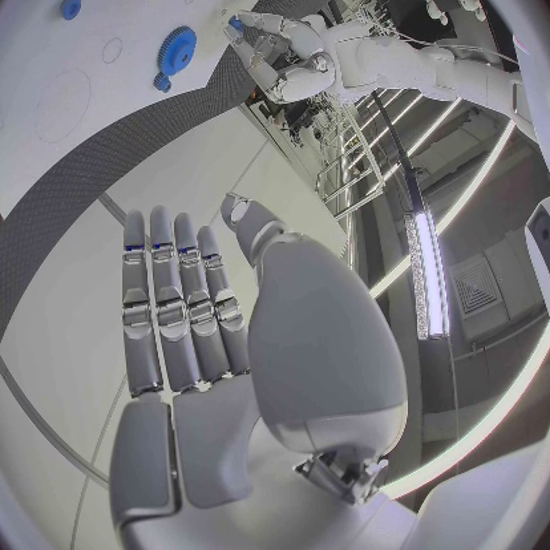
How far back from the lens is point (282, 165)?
Roughly 44.4in from the viewpoint.
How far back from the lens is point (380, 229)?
Roughly 85.9in from the viewpoint.
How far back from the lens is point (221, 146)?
Roughly 37.1in from the viewpoint.
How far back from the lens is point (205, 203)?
Roughly 36.7in from the viewpoint.
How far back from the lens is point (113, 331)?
Roughly 23.3in from the viewpoint.
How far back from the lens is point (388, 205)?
Roughly 85.5in from the viewpoint.
